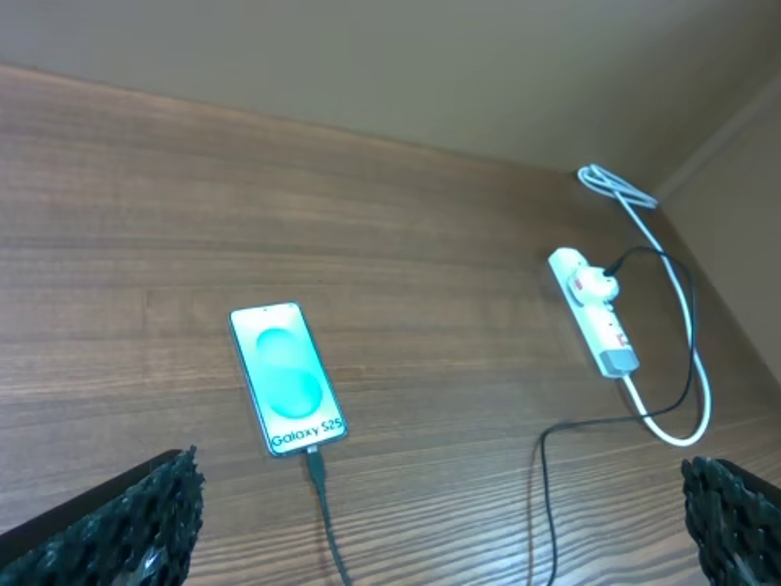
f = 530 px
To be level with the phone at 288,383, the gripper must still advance 13 in.
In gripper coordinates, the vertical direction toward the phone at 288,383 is down.
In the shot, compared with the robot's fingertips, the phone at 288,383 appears higher.
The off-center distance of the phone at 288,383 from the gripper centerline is 6 in left.
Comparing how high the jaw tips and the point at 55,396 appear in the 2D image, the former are lower.
